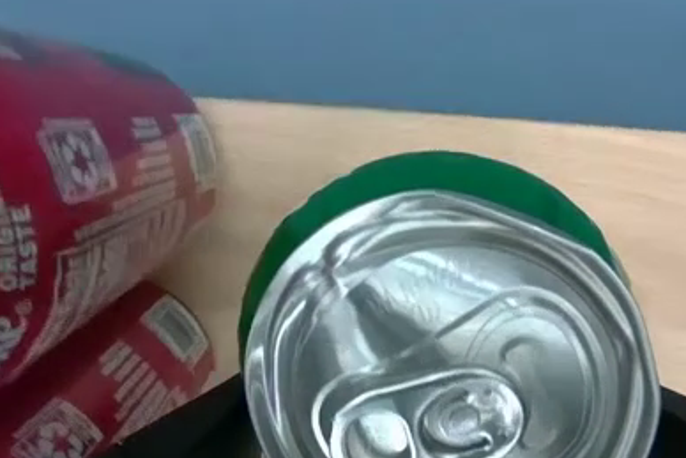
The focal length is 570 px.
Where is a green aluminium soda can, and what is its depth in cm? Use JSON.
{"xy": [455, 393], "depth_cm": 7.9}
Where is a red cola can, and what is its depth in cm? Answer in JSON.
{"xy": [15, 158], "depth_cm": 9.0}
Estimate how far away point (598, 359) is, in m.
0.079
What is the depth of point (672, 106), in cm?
22.7
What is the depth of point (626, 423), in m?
0.081
